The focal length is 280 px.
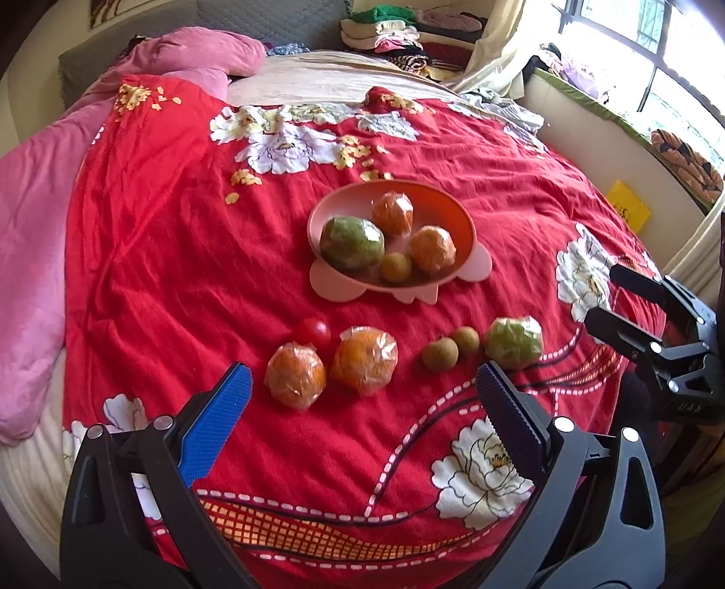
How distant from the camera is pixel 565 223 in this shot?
30.0 centimetres

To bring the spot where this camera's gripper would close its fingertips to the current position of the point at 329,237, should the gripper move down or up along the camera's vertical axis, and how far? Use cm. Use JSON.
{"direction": "up", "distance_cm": 7.6}

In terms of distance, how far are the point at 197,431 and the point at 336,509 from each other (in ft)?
0.37

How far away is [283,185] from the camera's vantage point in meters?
0.28

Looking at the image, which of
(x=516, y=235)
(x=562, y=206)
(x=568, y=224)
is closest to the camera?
(x=516, y=235)

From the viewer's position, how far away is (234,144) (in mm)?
349

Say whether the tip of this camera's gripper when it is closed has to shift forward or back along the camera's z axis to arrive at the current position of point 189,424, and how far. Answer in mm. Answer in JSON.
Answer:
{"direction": "back", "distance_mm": 65}

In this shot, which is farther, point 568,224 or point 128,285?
point 568,224

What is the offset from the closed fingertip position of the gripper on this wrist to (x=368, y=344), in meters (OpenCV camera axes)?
(0.005, -0.001, 0.042)

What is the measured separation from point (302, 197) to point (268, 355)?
0.17m

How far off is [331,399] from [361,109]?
52.5 cm

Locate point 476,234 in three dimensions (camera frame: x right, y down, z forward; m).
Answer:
(0.108, -0.053, 0.244)

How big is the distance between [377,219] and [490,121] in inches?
20.00

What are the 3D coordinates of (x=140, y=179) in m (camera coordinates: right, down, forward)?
(-0.259, -0.129, 0.230)

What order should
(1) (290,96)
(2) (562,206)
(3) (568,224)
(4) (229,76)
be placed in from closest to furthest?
(3) (568,224) → (2) (562,206) → (1) (290,96) → (4) (229,76)

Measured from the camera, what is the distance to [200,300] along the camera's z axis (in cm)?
20.1

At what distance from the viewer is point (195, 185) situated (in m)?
0.28

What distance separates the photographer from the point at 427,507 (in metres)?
0.13

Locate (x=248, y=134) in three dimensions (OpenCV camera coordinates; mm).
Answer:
(-175, -241, 359)

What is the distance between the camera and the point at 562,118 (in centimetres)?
117.6

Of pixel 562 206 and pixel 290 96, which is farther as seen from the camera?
pixel 290 96

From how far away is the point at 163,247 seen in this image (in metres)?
0.23

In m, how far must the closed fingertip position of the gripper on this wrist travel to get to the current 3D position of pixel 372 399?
0.06

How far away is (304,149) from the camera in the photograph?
0.34m

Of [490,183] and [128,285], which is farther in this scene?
[490,183]

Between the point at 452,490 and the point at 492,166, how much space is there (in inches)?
16.32

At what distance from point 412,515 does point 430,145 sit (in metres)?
0.43
